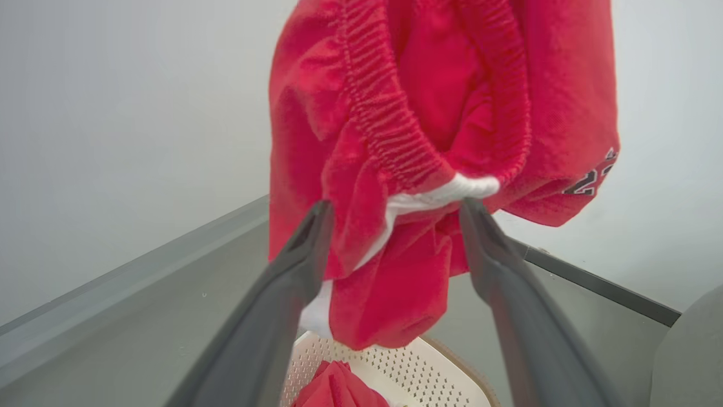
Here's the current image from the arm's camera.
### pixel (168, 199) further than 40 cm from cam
yes

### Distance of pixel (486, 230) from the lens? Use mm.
90 mm

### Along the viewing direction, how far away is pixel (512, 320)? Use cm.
6.9 cm

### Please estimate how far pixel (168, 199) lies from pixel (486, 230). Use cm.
81.2 cm

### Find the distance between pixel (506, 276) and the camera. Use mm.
77 mm

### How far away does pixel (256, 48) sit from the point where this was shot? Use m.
0.758 m

